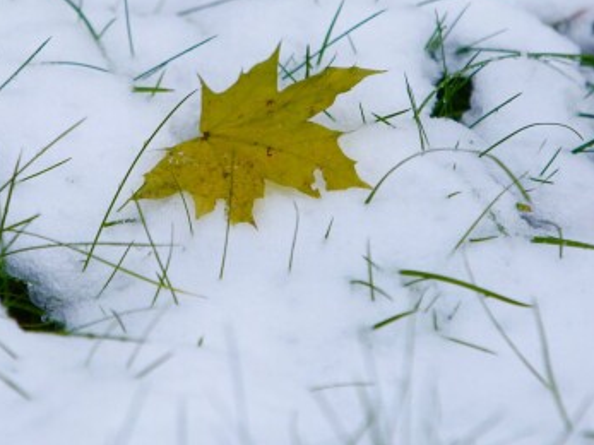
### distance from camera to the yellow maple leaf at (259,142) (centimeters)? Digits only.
62.3

